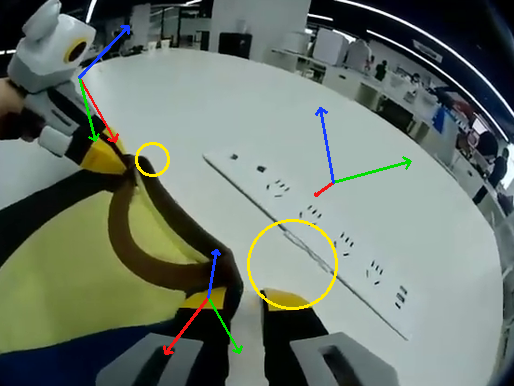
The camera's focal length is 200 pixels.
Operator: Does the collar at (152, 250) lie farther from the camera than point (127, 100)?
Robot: Nope.
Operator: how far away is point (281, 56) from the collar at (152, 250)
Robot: The distance is about 279.9 cm.
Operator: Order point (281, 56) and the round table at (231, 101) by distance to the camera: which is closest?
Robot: The round table at (231, 101) is the nearer one.
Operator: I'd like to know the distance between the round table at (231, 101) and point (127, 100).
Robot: The distance is about 22.4 cm.
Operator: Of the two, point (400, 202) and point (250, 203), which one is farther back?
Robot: Point (400, 202) is further.
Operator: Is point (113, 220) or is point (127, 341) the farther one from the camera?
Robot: It's point (113, 220).
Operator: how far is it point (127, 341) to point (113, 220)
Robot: Best guess: 10.0 cm.
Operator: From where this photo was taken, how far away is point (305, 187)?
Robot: About 20.9 cm from the camera.
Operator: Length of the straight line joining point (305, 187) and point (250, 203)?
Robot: Straight line: 6.7 cm.
